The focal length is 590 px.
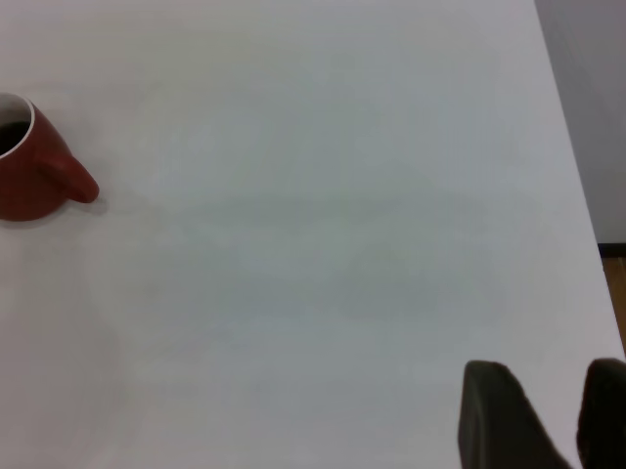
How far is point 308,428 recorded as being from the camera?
1.506 feet

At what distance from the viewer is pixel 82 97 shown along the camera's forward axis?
0.629 meters

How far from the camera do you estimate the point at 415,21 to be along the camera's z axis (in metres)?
0.686

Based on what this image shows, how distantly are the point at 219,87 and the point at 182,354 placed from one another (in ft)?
0.973

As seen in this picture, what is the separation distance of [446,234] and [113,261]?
0.986 feet

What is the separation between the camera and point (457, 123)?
0.610 m

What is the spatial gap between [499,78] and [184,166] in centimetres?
34.6

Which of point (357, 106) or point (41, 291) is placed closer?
point (41, 291)

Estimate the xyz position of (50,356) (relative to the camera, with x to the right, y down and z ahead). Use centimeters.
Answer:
(-20.9, 9.5, 48.8)

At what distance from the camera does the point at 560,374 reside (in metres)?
0.480

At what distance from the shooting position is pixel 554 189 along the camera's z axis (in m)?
0.570

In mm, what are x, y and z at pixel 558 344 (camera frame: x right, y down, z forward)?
(205, 86, 493)

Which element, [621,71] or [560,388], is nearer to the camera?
[560,388]

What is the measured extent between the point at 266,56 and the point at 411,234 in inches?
10.59

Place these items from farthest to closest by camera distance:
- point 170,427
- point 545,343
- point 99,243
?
point 99,243 → point 545,343 → point 170,427

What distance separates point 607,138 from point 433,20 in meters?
0.522

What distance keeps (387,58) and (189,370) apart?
1.307 ft

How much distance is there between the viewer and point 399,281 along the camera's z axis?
521mm

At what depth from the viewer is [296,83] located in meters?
0.639

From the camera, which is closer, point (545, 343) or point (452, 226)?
point (545, 343)

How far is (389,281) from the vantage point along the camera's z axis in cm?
52.1

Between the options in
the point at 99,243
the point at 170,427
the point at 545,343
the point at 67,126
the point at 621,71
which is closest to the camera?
the point at 170,427

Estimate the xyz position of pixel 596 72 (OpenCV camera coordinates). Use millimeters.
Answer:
(430, -249, 896)
